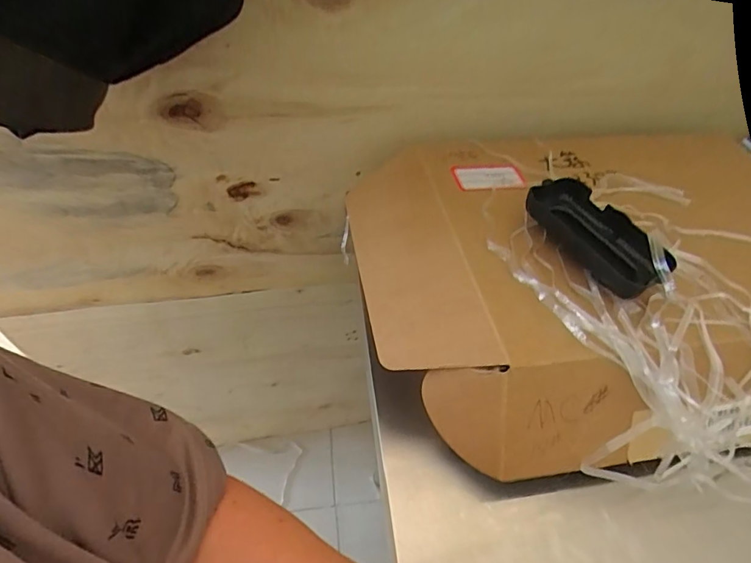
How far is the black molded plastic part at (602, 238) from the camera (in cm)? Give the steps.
Edges: (542, 182), (655, 284)
Real size ≈ 11.5 cm
Size in pixels = √((655 − 542)² + (284 − 182)²) = 152 px
Focal length ≈ 460 px
Distance = focal length × real size / size in pixels = 460 × 11.5 / 152 = 34.8 cm
